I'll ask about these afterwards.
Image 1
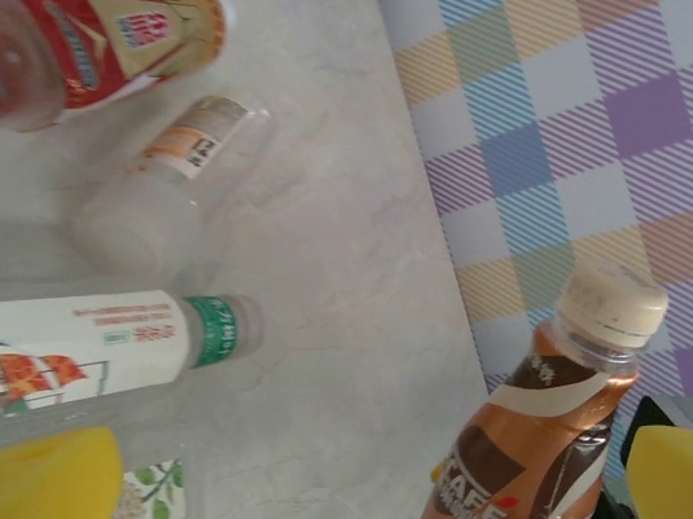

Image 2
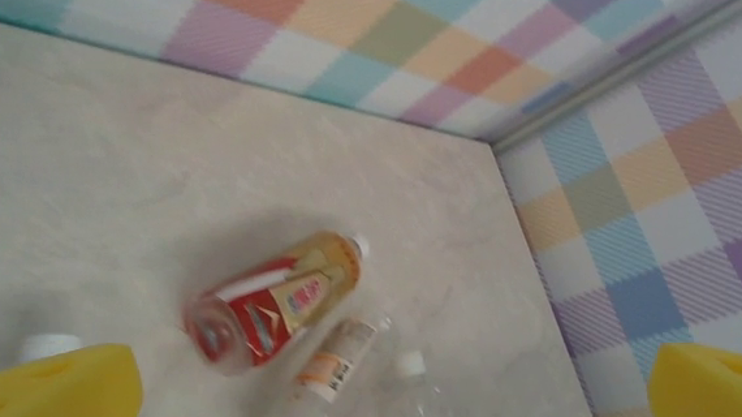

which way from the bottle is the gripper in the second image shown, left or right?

right

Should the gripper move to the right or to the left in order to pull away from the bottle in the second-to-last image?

left

